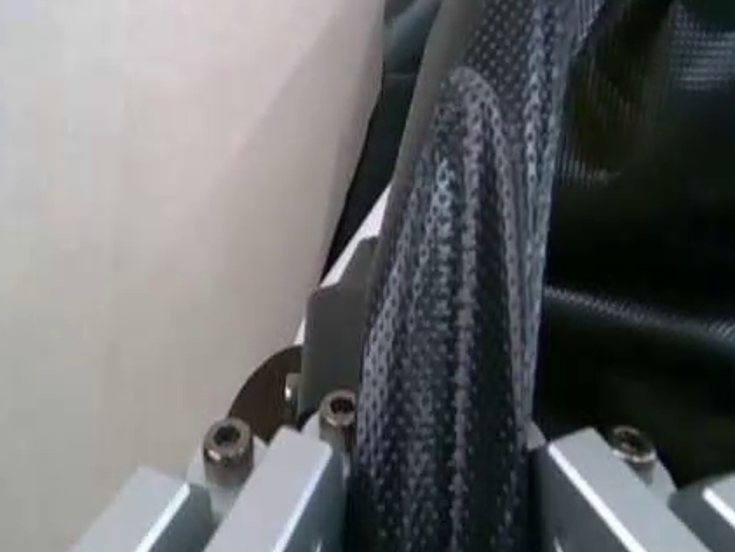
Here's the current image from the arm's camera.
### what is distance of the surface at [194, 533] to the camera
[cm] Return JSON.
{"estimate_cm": 8.1}

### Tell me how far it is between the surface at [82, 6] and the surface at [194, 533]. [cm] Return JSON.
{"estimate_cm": 28.4}

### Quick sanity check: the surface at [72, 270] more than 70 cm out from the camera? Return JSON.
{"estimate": false}

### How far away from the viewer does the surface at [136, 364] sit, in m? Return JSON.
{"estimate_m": 0.383}

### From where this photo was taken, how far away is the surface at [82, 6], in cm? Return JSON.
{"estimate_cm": 29.5}

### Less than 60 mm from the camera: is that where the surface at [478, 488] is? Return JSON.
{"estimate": false}

